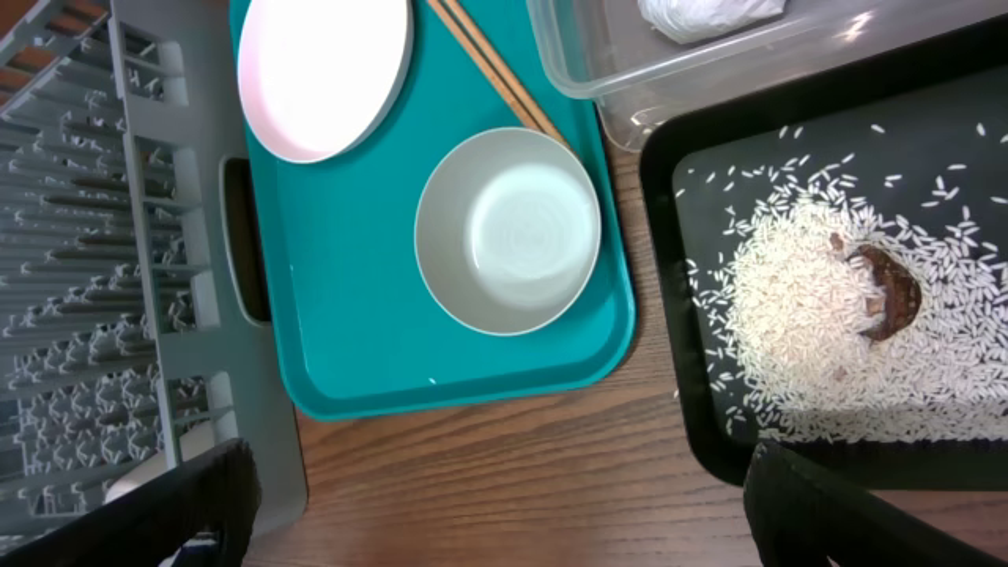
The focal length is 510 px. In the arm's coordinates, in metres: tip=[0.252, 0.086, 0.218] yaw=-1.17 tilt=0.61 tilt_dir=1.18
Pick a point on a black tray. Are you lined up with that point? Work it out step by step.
Black tray: pixel (953, 465)
Where the gripper would land if lowered straight down: (670, 342)
Offset right in the picture ~ 0.126 m
Offset up in the picture ~ -0.049 m
Picture right, in the arm's axes = (cos(yaw), sin(yaw)) = (cos(-1.17), sin(-1.17)) = (0.390, -0.921)
Picture up, in the arm's axes = (-sin(yaw), cos(yaw)) = (0.921, 0.390)
Move = offset right * picture right + offset up * picture up = 0.126 * (0.390, -0.921) + (-0.049) * (0.921, 0.390) = (0.004, -0.135) m
Target = tip + move = (0.252, 0.086) + (0.004, -0.135) = (0.256, -0.049) m
Distance to move = sqrt(0.004**2 + (-0.135)**2) = 0.135 m
Lined up (within 0.02 m)? 0.135 >= 0.02, so no
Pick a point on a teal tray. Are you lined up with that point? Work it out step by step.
Teal tray: pixel (380, 356)
Where the gripper would land if lowered straight down: (670, 342)
Offset right in the picture ~ -0.220 m
Offset up in the picture ~ -0.026 m
Picture right, in the arm's axes = (cos(yaw), sin(yaw)) = (cos(-1.17), sin(-1.17)) = (0.390, -0.921)
Picture up, in the arm's axes = (-sin(yaw), cos(yaw)) = (0.921, 0.390)
Move = offset right * picture right + offset up * picture up = -0.220 * (0.390, -0.921) + (-0.026) * (0.921, 0.390) = (-0.110, 0.192) m
Target = tip + move = (0.252, 0.086) + (-0.110, 0.192) = (0.142, 0.278) m
Distance to move = sqrt((-0.110)**2 + 0.192**2) = 0.221 m
Lined up (within 0.02 m)? 0.221 >= 0.02, so no
